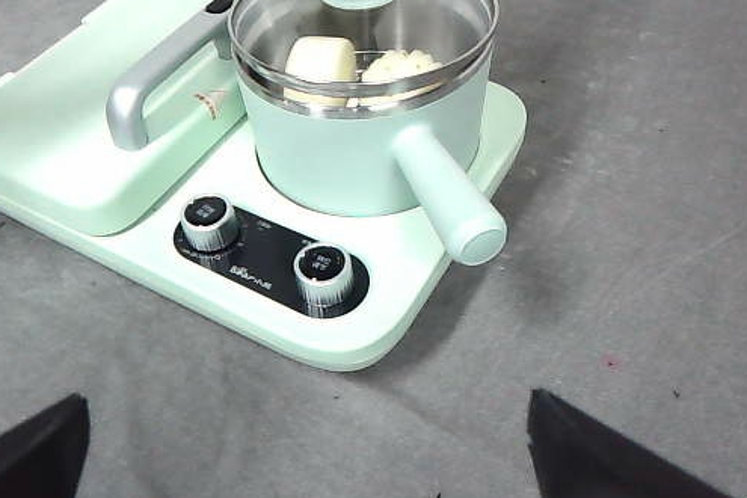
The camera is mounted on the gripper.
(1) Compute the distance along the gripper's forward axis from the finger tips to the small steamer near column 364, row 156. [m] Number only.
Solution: 0.273
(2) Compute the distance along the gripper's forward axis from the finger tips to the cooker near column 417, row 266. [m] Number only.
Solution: 0.262
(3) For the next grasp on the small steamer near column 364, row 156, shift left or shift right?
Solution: right
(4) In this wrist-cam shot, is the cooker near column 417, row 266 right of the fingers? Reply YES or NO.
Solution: YES.
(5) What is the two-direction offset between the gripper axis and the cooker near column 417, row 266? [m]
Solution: right 0.063, then down 0.079
